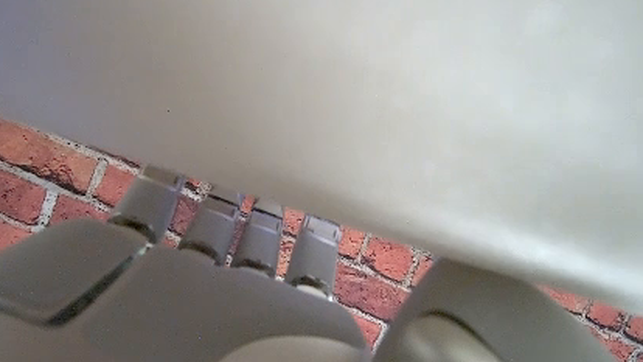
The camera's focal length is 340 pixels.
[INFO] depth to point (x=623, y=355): 72.4 cm
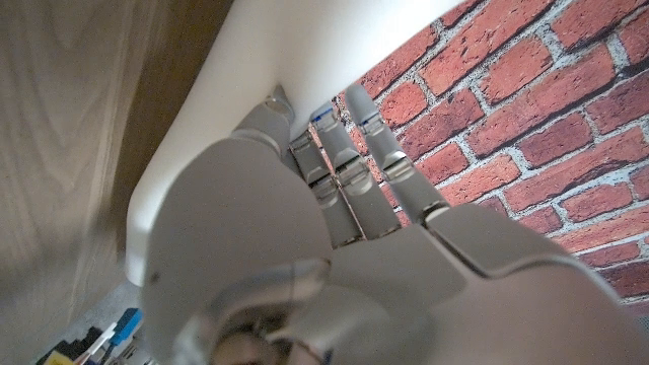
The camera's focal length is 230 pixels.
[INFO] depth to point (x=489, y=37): 33.6 cm
